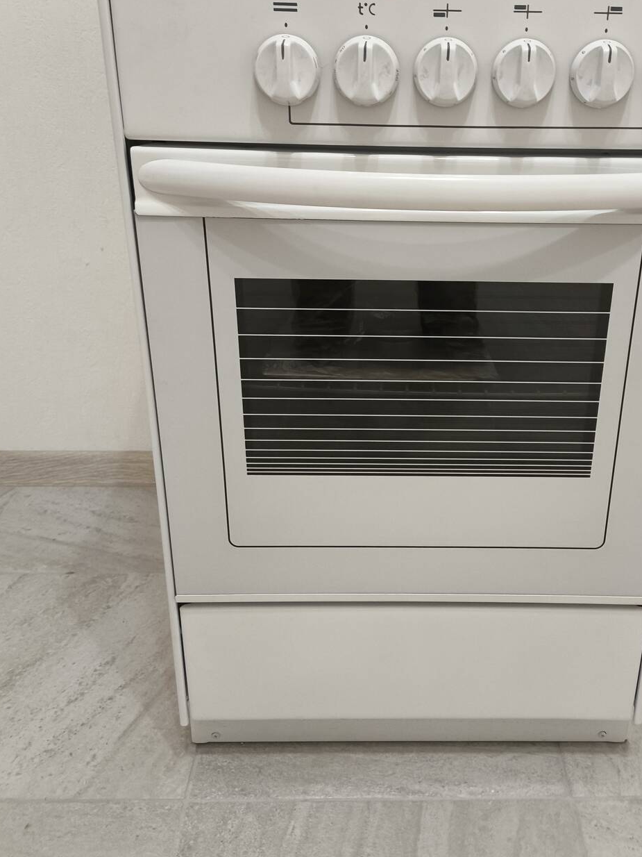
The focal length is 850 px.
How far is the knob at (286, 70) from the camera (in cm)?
64.5
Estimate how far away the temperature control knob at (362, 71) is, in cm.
64.7
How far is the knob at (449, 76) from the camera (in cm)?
64.9
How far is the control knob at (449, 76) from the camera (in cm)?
64.9
